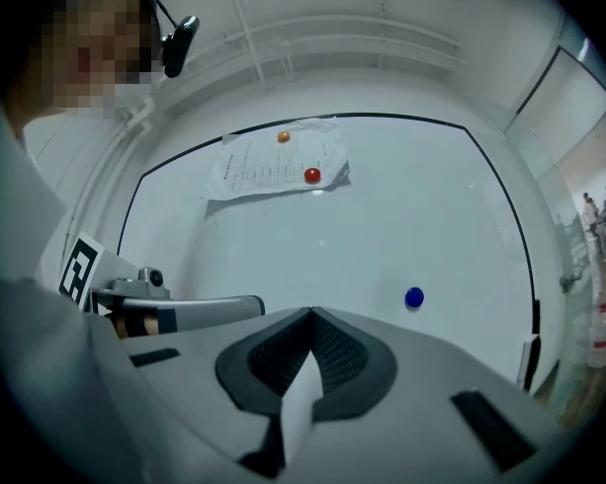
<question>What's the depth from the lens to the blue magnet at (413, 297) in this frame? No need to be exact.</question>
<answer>Around 7 in.</answer>
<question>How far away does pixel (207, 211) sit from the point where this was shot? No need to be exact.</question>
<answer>Around 11 in.</answer>
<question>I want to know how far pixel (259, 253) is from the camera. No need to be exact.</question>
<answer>Around 9 in.</answer>
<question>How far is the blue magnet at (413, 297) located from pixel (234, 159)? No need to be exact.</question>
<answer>Around 17 in.</answer>
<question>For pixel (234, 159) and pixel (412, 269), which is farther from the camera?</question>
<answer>Pixel (234, 159).</answer>
